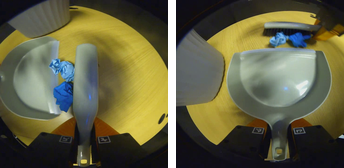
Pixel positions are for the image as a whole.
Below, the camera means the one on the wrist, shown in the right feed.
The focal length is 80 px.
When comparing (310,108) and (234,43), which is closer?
(310,108)

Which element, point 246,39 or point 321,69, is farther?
point 246,39

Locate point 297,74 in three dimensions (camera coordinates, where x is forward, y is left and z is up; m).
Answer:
(0.135, -0.074, 0.023)

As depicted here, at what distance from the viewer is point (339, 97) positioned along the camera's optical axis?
100 mm

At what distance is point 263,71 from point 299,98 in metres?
0.095

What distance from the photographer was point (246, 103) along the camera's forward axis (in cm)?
13.2

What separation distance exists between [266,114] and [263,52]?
0.141 meters

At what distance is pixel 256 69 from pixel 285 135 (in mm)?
150

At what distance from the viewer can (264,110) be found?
0.126m

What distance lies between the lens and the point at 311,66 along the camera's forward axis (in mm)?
127

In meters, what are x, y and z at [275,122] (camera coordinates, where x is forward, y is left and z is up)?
(0.100, -0.021, -0.068)

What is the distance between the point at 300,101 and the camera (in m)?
0.122

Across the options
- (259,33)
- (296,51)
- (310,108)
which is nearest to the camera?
(310,108)

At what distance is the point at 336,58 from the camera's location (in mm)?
111

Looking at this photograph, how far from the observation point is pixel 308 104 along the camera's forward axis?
105mm

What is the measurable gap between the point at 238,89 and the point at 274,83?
75mm

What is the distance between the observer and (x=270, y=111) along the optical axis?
12.2cm
